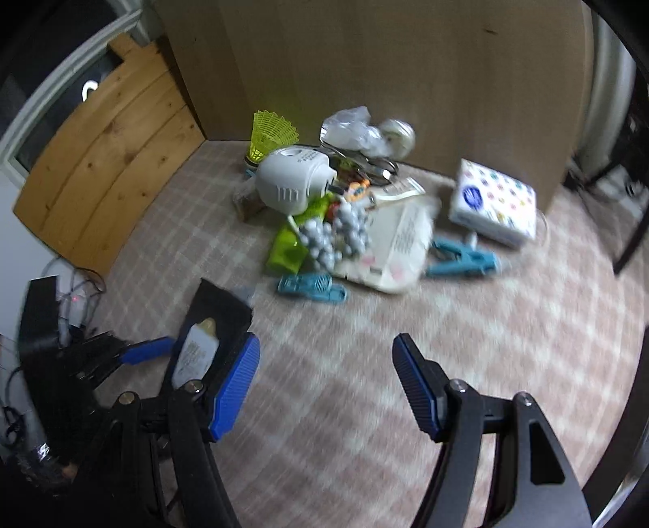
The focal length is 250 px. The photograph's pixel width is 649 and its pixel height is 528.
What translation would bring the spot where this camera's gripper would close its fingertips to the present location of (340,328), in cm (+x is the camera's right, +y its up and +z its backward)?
(1.0, -0.7, -5.5)

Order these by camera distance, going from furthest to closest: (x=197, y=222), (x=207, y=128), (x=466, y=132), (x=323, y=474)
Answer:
(x=207, y=128), (x=197, y=222), (x=466, y=132), (x=323, y=474)

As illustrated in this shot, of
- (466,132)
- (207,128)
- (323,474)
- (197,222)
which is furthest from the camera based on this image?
(207,128)

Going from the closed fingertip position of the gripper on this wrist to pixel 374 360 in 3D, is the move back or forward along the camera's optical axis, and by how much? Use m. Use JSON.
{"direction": "forward", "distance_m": 0.038}

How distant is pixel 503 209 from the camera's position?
0.504ft

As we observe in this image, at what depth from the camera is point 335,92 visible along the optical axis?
204mm

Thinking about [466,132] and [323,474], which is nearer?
[323,474]

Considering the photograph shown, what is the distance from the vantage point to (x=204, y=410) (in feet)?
0.208

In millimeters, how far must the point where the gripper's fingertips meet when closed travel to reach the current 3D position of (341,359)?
54

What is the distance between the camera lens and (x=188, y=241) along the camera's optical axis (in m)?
0.270

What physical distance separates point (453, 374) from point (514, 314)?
0.219ft

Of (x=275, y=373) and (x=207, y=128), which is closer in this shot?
(x=275, y=373)

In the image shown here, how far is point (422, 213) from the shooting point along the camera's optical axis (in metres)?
0.192

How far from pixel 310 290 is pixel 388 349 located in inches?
2.94

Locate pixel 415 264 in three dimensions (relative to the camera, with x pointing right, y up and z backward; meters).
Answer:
(0.068, 0.005, -0.181)

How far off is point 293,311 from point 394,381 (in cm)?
9.7

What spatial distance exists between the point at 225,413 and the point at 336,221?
5.24 inches

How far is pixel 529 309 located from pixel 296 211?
0.211 meters

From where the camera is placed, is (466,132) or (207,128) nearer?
(466,132)

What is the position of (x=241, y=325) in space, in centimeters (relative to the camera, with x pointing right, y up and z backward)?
(-6.7, -4.3, -18.6)

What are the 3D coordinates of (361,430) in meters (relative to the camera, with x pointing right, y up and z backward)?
(0.024, -0.111, -0.147)

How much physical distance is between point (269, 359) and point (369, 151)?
0.203 meters

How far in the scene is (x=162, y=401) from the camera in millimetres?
65

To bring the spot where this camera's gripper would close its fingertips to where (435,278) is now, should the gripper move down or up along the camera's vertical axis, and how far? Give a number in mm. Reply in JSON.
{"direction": "up", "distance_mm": 31}

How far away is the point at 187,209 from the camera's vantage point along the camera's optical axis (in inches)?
11.96

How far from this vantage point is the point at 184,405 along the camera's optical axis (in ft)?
0.203

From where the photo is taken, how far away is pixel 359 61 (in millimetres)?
166
